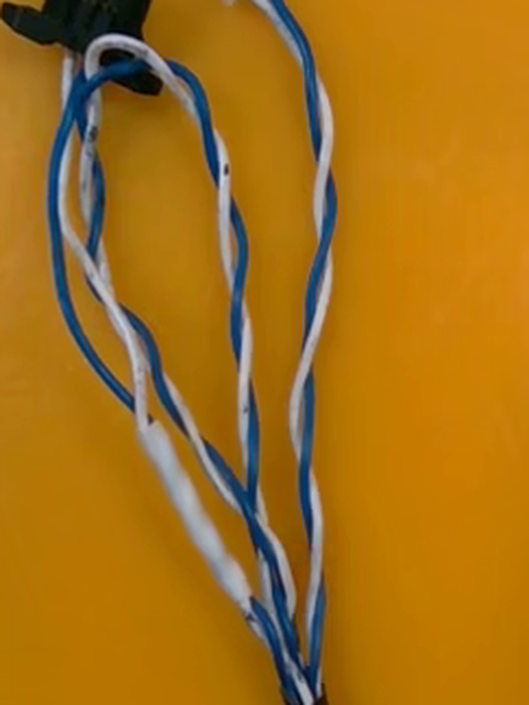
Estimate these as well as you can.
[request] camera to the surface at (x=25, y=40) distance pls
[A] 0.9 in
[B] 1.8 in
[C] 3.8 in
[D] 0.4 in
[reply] C
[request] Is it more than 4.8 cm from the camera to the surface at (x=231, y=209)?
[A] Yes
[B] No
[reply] A
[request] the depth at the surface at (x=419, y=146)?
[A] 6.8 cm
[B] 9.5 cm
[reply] B
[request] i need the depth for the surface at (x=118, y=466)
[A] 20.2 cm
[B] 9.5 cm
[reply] B
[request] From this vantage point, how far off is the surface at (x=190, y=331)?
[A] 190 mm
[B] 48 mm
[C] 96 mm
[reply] C
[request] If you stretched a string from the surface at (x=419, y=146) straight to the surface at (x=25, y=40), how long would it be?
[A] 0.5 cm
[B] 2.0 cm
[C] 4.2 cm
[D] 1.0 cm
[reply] C
